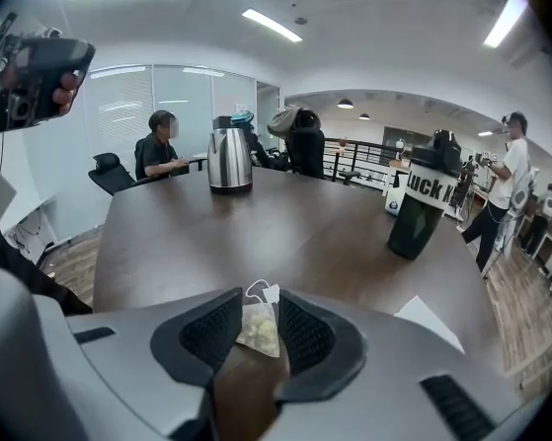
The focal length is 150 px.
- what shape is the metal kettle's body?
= It's roughly cylindrical, getting a bit narrower toward the top.
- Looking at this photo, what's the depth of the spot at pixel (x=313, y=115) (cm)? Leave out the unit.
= 96
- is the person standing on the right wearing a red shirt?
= No, the shirt on the person standing at the right is white.
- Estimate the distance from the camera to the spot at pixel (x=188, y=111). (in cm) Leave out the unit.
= 200
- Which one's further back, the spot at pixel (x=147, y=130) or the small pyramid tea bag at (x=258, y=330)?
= spot at pixel (x=147, y=130)
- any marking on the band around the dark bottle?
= Yes, the white band has big black lettering on it, with "uck" readable.
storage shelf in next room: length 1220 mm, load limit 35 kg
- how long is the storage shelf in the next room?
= The storage shelf is 1220 mm long.
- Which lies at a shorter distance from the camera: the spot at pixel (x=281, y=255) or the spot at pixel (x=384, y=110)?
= spot at pixel (x=281, y=255)
